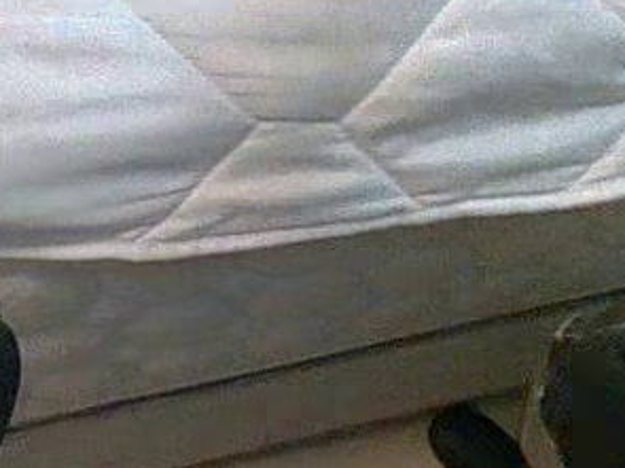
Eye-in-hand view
Prompt: Pick the nearer of the spot at pixel (11, 259) and the spot at pixel (467, 320).
Response: the spot at pixel (11, 259)

Prompt: What is the distance between the camera and the spot at pixel (507, 430) in cm?
Response: approximately 79.6 cm

Prompt: Find out if the spot at pixel (238, 303) is farther than 69 cm from the camera
Write 1 for yes and 0 for no.
Response: 0

